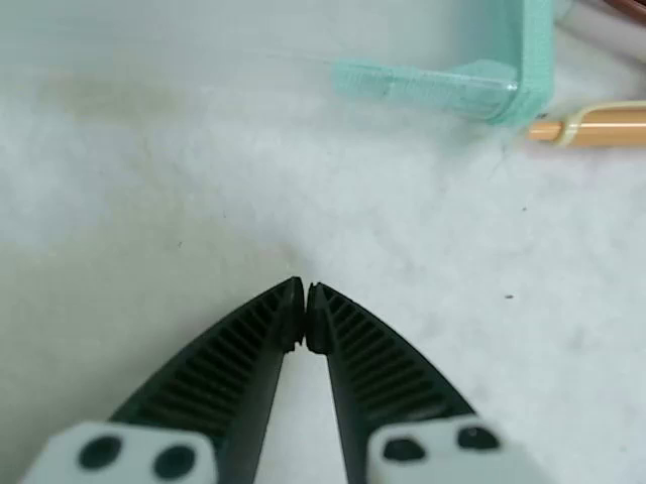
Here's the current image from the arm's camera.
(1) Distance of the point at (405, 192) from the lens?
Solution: 189mm
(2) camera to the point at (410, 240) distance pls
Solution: 187mm
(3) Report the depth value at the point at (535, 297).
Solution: 189mm
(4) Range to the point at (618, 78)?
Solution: 195mm
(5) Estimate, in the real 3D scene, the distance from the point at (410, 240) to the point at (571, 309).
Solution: 73mm
